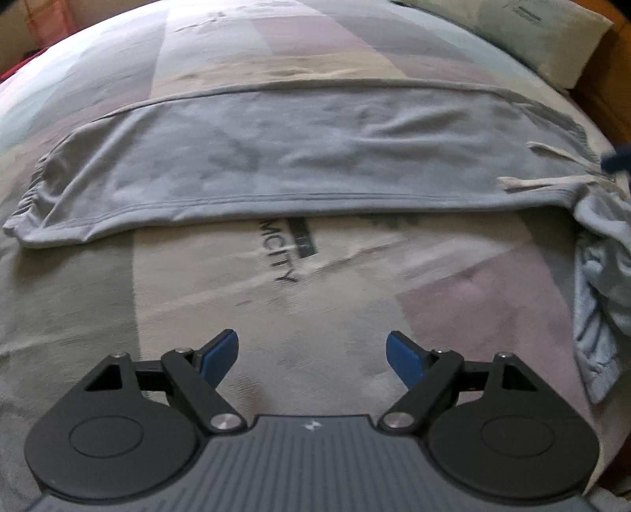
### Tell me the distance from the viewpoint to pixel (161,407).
about 6.3 centimeters

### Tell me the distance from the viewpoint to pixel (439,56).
about 40.3 centimeters

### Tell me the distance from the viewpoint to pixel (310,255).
about 20.1 centimeters

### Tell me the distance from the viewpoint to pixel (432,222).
about 22.5 centimeters

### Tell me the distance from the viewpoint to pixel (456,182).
about 24.8 centimeters

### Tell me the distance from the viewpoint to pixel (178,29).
about 40.5 centimeters

